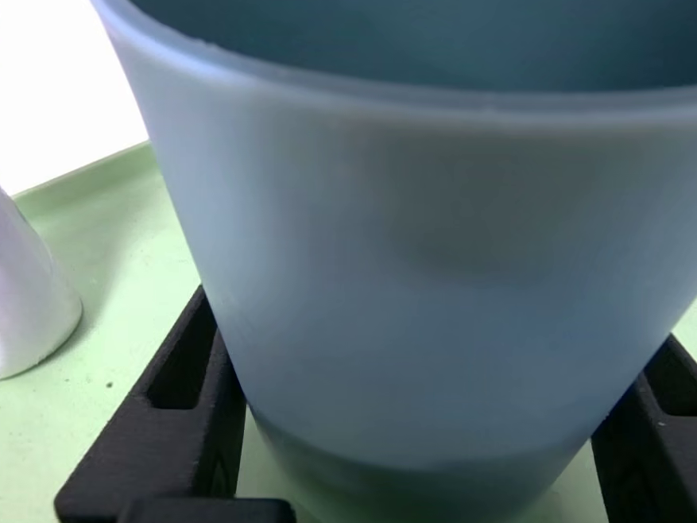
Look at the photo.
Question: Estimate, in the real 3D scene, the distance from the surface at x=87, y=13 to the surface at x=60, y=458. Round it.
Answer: 0.33 metres

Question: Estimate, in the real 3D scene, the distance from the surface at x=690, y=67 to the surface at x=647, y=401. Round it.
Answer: 0.05 metres

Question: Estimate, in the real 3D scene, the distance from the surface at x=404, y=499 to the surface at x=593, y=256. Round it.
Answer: 0.05 metres

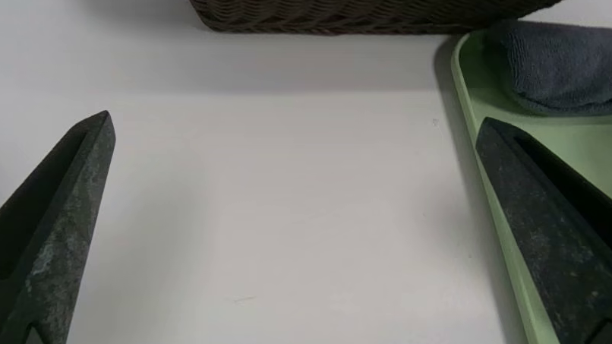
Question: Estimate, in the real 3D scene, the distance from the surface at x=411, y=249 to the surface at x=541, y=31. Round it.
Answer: 0.16 metres

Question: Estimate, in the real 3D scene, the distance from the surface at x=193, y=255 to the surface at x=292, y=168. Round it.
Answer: 0.08 metres

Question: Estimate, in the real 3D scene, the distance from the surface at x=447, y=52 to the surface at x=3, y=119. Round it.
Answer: 0.30 metres

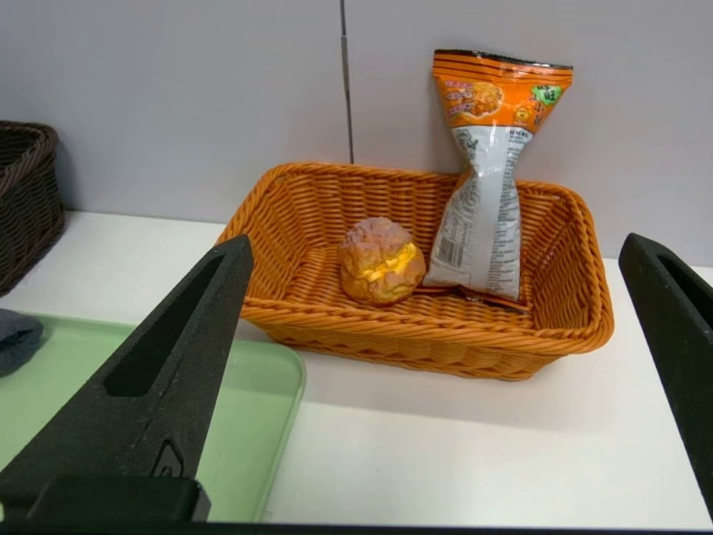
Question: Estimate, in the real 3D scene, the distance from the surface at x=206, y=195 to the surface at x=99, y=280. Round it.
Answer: 0.14 metres

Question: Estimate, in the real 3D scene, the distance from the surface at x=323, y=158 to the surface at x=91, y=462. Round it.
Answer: 0.43 metres

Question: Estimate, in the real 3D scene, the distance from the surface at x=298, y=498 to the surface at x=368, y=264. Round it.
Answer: 0.18 metres

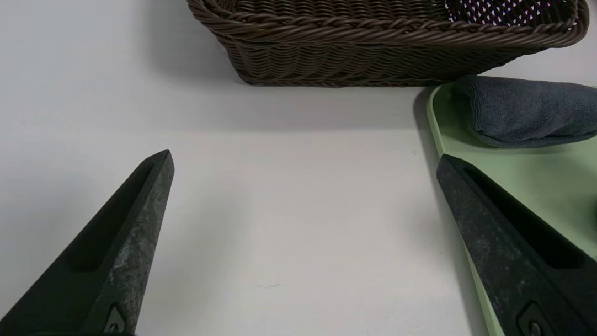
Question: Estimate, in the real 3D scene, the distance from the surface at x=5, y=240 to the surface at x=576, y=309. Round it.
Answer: 0.30 metres

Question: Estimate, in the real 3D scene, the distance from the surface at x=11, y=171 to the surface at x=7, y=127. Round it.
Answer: 0.04 metres

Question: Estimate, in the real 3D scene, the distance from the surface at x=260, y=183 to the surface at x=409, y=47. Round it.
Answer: 0.15 metres

